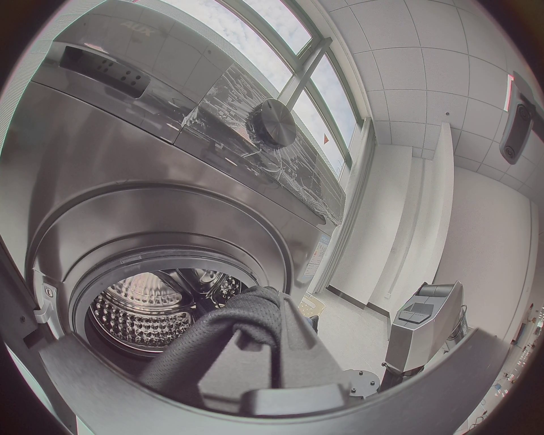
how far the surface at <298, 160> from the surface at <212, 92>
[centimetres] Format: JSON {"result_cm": 14.0}
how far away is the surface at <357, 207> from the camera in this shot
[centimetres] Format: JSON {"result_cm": 202.7}
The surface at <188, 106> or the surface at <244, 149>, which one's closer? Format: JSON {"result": "surface at <188, 106>"}
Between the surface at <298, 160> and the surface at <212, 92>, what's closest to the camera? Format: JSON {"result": "surface at <212, 92>"}
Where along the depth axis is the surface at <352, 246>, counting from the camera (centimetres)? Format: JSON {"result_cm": 208.8}
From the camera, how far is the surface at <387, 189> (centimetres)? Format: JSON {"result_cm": 190.9}
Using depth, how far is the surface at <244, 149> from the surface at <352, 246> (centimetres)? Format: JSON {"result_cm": 238.3}
